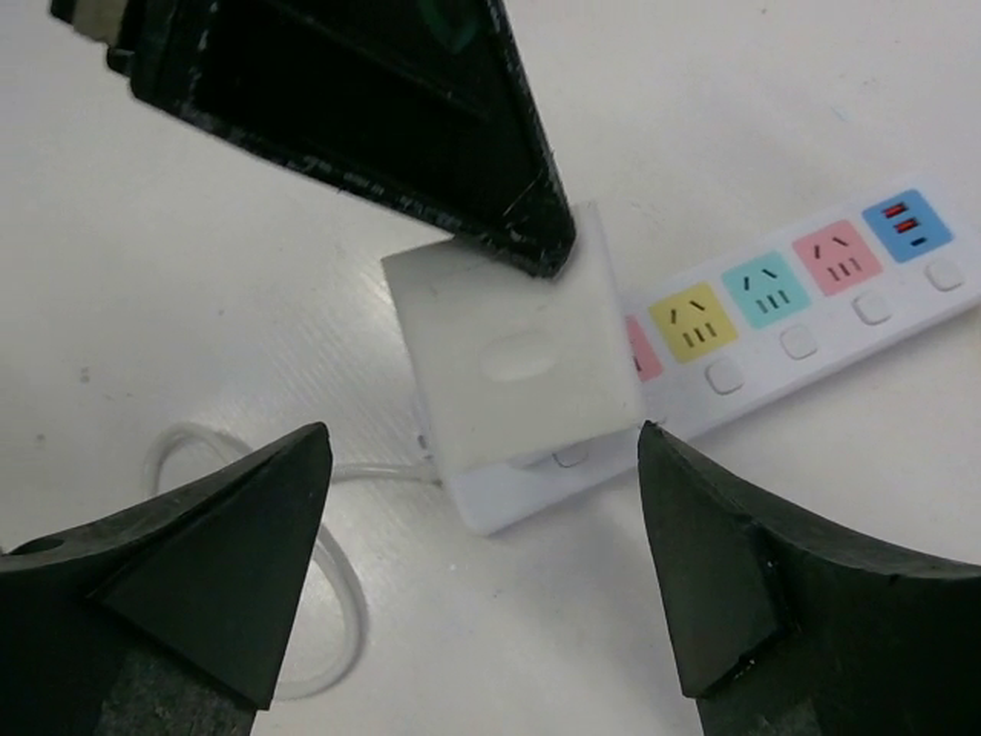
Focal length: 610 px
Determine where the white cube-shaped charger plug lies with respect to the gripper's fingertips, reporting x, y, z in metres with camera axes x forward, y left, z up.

(-0.006, -0.010, 0.018)

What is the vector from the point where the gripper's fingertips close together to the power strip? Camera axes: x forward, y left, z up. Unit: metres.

(0.149, -0.135, 0.040)

